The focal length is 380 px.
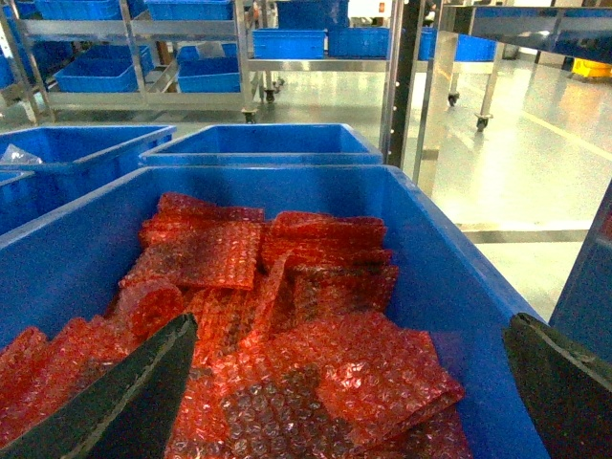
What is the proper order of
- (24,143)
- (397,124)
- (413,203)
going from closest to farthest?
(413,203) → (397,124) → (24,143)

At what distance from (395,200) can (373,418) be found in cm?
28.0

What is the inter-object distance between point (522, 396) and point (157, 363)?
0.085 metres

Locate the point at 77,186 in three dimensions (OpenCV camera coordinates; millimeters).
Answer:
(-345, -73, 558)

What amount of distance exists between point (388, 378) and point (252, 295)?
17.7 centimetres

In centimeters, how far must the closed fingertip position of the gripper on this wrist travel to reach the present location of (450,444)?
17.4

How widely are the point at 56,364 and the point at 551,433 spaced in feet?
0.857

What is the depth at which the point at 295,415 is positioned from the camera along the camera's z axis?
0.225m

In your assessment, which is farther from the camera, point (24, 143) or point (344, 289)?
point (24, 143)

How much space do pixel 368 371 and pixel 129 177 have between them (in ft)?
1.235

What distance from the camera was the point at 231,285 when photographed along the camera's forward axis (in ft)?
1.220

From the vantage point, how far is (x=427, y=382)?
232mm

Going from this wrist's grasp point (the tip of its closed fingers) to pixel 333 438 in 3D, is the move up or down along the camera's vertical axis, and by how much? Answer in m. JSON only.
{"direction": "down", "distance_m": 0.090}

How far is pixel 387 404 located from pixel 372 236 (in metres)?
0.250

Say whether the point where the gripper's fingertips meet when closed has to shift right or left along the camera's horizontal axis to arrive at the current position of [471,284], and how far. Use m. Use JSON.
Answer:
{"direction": "right", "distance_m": 0.090}

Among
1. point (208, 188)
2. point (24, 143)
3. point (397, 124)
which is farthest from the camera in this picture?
point (24, 143)

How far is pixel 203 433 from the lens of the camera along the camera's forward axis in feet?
0.730

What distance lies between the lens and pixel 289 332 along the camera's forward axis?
292 millimetres

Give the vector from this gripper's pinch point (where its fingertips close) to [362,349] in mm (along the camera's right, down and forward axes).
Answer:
(25, 54, 158)

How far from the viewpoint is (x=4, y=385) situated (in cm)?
23.0

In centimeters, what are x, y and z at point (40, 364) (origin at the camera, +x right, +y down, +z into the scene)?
(-17.1, 8.1, 23.8)

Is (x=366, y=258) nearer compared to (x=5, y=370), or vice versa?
(x=5, y=370)

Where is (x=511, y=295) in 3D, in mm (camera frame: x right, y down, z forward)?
(110, 33, 212)

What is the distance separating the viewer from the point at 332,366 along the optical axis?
0.823ft

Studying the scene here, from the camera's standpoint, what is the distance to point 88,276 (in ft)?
1.193

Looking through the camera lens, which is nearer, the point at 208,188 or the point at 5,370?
the point at 5,370

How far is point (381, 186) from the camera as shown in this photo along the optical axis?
1.714 ft
